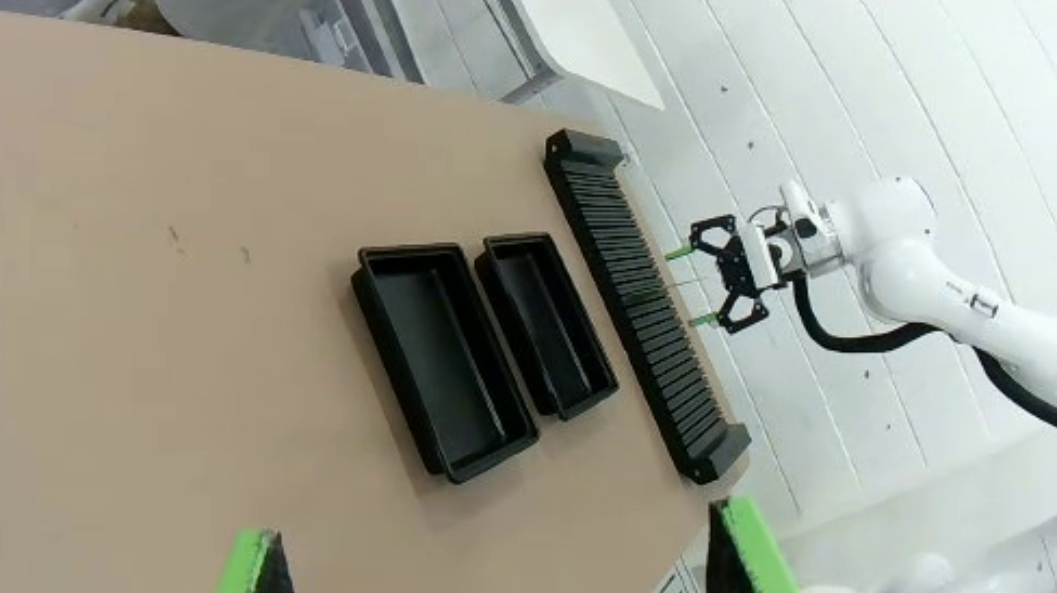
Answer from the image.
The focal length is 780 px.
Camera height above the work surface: 38.1 cm.
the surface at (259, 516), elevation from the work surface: 0.0 cm.
